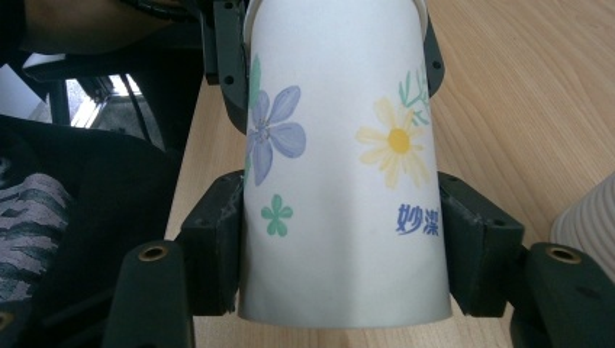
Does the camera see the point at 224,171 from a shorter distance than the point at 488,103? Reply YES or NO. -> YES
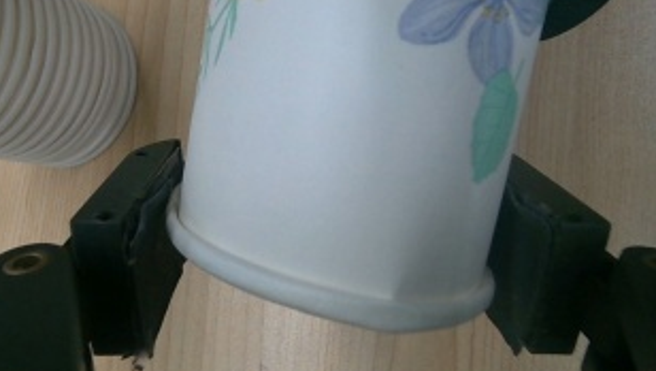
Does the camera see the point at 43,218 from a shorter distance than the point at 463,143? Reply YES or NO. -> NO
